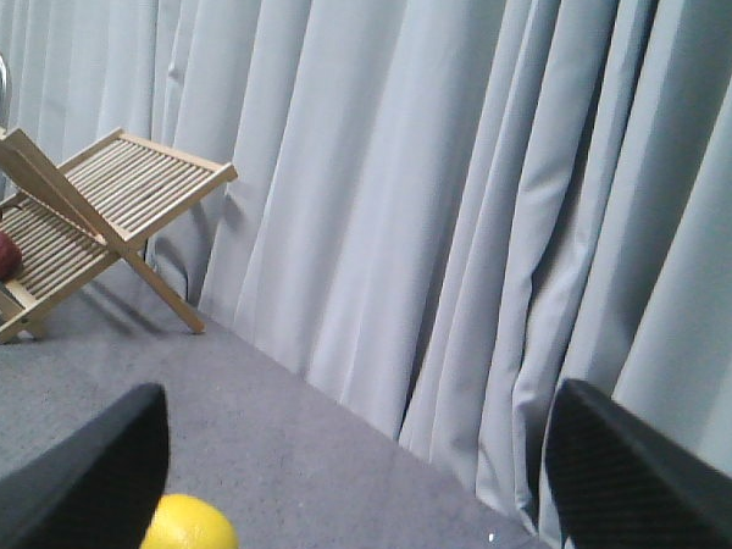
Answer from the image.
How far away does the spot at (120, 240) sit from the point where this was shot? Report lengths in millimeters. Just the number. 844
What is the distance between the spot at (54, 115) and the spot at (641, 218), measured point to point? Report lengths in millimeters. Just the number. 1636
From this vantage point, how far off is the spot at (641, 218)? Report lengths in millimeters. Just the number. 556
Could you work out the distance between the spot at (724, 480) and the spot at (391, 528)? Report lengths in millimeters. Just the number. 552
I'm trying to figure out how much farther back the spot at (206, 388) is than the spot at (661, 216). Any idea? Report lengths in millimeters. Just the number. 228
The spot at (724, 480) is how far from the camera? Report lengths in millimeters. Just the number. 78
